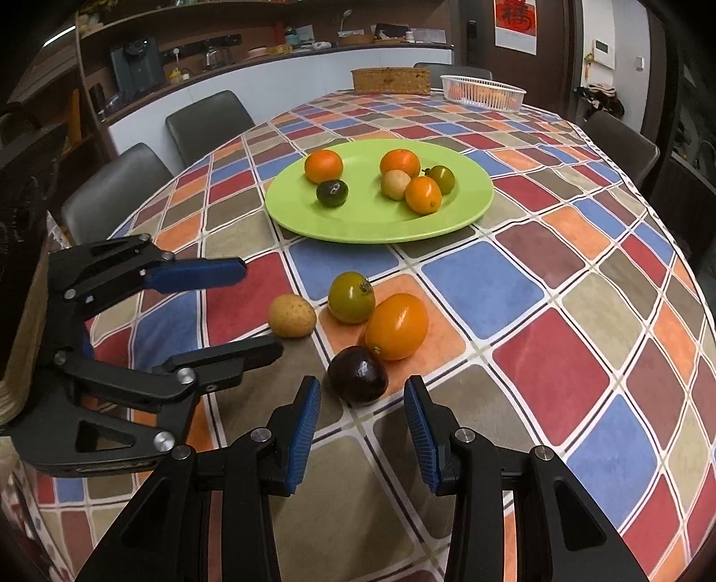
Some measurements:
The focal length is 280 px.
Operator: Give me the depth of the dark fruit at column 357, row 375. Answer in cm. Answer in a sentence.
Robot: The distance between the lens and the dark fruit at column 357, row 375 is 12.1 centimetres.
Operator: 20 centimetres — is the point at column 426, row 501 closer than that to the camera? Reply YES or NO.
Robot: YES
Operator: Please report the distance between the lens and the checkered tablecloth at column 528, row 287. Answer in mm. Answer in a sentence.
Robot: The estimated depth of the checkered tablecloth at column 528, row 287 from the camera is 168 millimetres.
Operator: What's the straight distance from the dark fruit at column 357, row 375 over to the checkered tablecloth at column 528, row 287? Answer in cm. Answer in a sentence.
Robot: The checkered tablecloth at column 528, row 287 lies at a distance from the dark fruit at column 357, row 375 of about 13.5 centimetres.
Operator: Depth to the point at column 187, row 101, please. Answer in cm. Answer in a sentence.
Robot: The point at column 187, row 101 lies at roughly 69.5 centimetres from the camera.
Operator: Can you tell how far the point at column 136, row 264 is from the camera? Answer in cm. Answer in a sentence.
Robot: Relative to the camera, the point at column 136, row 264 sits at a depth of 10.7 centimetres.
